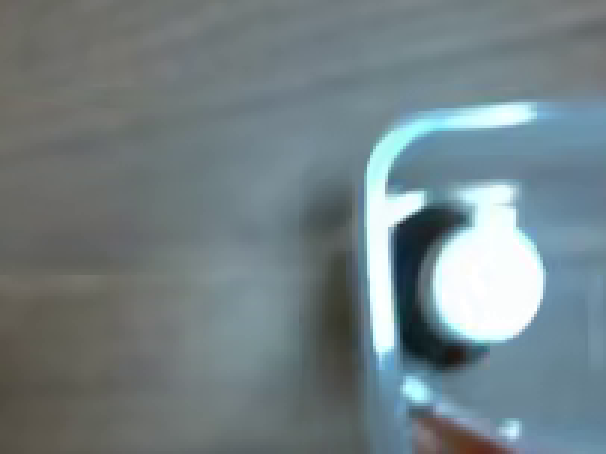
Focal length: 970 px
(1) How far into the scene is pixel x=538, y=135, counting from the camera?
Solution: ~0.301 metres
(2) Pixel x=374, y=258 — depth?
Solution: ~0.263 metres
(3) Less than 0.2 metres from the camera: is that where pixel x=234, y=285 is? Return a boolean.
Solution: false
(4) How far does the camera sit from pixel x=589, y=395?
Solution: ~0.365 metres
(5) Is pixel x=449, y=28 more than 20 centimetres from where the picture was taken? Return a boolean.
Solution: true
